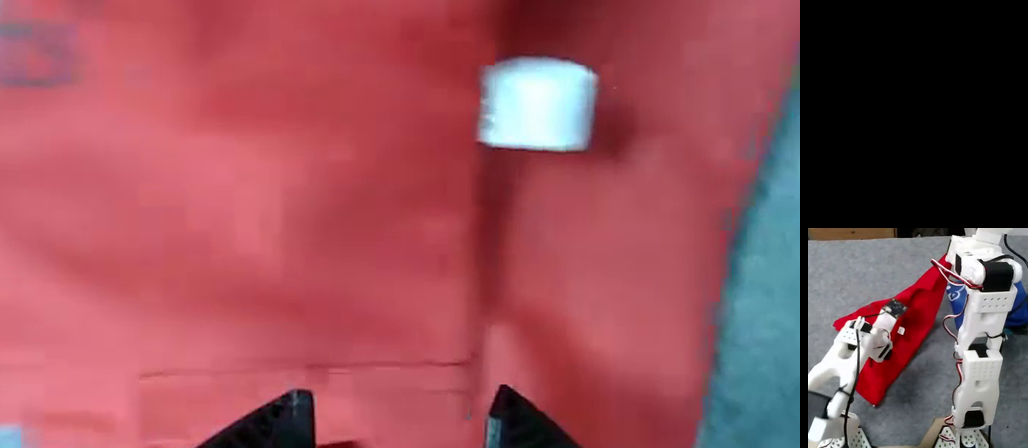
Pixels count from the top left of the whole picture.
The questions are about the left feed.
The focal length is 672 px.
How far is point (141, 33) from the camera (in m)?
0.156
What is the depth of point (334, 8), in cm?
14.9
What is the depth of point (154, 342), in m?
0.164
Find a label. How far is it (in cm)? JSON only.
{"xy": [538, 104], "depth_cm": 14.8}
